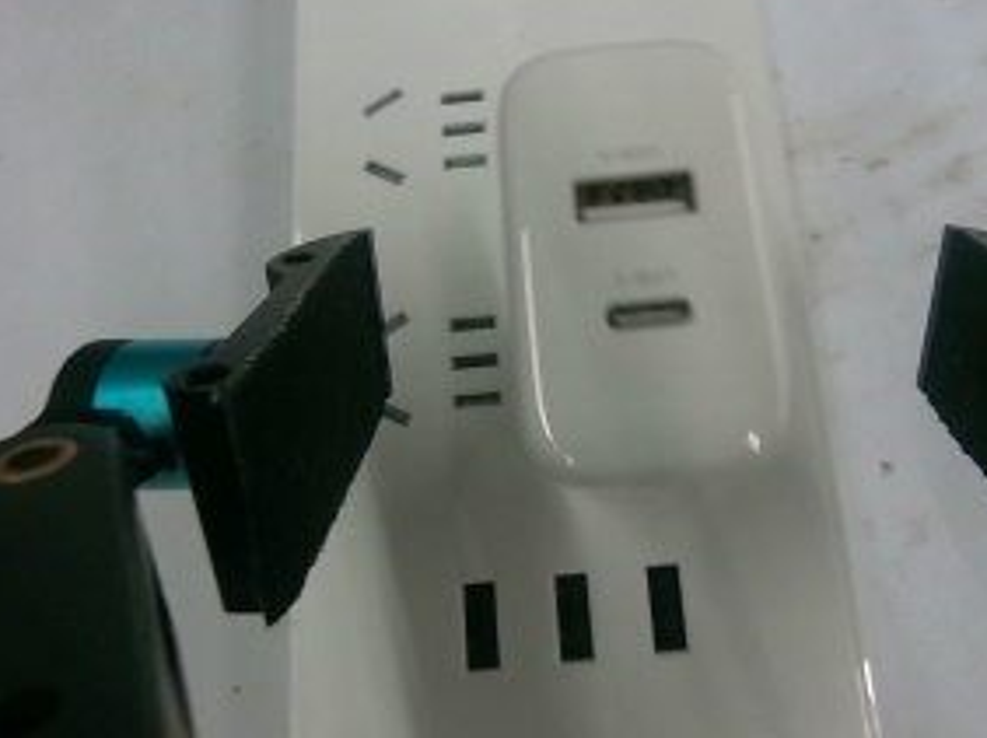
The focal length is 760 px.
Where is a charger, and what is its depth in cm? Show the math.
Pixel: (649, 267)
Edge pixels: (608, 48), (669, 473)
Apparent span = sqrt((669 - 608)^2 + (473 - 48)^2) = 429 px
Actual span ≈ 7.7 cm
Depth = focal length * actual span / apparent span = 760 * 7.7 / 429 = 13.6 cm
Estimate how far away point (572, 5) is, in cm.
14.1
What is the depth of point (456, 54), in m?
0.139
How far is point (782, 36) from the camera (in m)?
0.172
